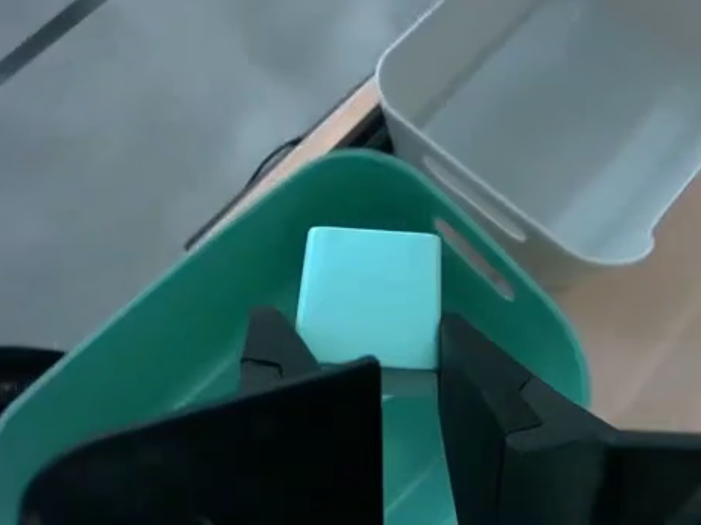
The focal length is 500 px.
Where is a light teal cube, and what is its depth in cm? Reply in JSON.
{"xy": [371, 299], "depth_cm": 10.0}
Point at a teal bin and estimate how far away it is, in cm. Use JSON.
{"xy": [123, 374], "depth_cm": 21.2}
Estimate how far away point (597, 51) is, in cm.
30.1
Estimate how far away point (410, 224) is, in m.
0.229
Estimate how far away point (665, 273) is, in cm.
26.2
